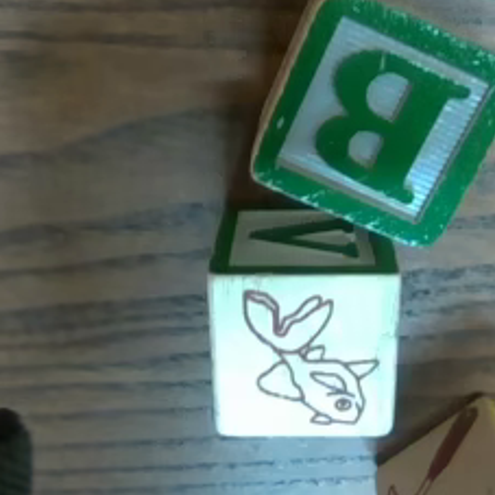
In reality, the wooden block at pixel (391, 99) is 3.0 cm wide.
